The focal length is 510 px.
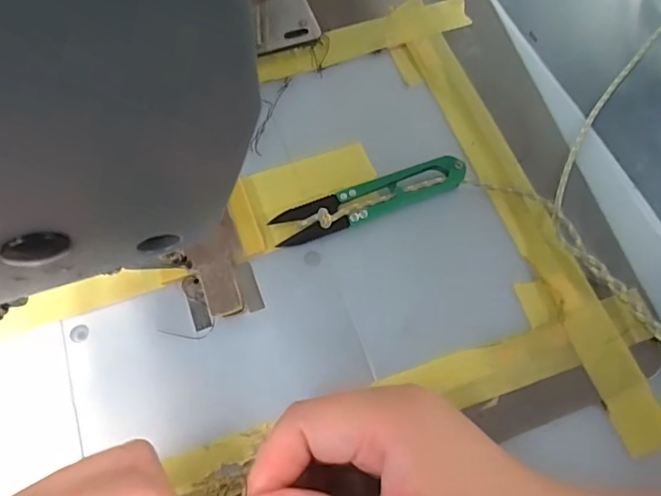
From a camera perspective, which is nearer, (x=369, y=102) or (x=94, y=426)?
(x=94, y=426)

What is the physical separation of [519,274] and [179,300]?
0.170 metres

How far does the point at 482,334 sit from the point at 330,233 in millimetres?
90

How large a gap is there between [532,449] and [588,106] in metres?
0.201

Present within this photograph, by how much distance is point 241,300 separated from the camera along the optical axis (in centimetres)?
24.7

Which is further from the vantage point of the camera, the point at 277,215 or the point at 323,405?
the point at 277,215

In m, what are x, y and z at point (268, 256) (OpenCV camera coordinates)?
(-0.032, 0.004, 0.261)

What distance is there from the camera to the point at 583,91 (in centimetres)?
31.2

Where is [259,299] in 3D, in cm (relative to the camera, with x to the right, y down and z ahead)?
(-3.5, 2.5, 25.3)

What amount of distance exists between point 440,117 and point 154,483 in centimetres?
23.7

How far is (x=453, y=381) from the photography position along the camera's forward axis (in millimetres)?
235

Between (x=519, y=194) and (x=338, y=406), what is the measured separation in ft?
0.545

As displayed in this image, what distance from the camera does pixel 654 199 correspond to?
0.280m

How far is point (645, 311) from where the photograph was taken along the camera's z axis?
0.808 feet

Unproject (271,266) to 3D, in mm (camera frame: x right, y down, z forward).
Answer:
(-30, 9, 259)

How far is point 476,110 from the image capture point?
0.988 feet

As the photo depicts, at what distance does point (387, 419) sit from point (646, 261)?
0.182 metres

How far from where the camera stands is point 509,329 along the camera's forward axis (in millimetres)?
247

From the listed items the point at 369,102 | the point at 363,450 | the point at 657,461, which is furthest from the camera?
the point at 369,102

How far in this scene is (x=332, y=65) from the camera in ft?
1.033

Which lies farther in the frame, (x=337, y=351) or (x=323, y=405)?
(x=337, y=351)

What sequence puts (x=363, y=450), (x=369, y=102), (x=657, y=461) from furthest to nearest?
(x=369, y=102) > (x=657, y=461) > (x=363, y=450)

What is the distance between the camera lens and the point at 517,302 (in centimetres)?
25.3
